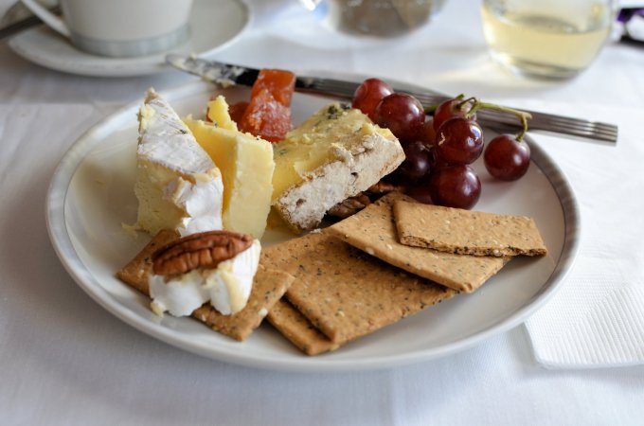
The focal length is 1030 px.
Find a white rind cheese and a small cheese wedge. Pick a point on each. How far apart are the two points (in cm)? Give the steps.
White rind cheese: at (174, 174), depth ~ 36.5 cm
Small cheese wedge: at (240, 174), depth ~ 37.5 cm
Offset in the image plane ~ 2.3 cm
Depth offset = 37.5 - 36.5 = 1.0 cm
Total distance = sqrt(offset in the image plane**2 + depth offset**2) = sqrt(2.3**2 + 1.0**2) = 2.5 cm
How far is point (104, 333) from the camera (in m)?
0.355
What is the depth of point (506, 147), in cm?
42.8
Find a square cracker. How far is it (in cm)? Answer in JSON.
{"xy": [348, 286], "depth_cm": 35.7}
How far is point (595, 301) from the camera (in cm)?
38.7
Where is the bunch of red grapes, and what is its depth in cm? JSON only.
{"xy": [441, 145], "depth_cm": 41.4}
